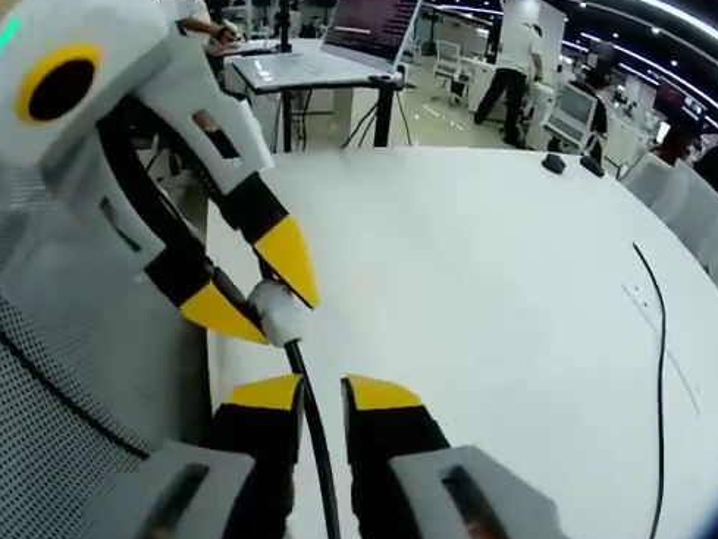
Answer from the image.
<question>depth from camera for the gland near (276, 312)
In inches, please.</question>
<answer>5 inches</answer>
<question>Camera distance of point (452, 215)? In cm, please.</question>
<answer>43 centimeters</answer>
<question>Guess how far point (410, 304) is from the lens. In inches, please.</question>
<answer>12 inches</answer>
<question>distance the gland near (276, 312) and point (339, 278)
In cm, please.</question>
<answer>19 centimeters</answer>
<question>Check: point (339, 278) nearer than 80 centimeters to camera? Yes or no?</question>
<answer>Yes</answer>
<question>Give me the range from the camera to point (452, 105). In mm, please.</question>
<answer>4154 millimeters</answer>
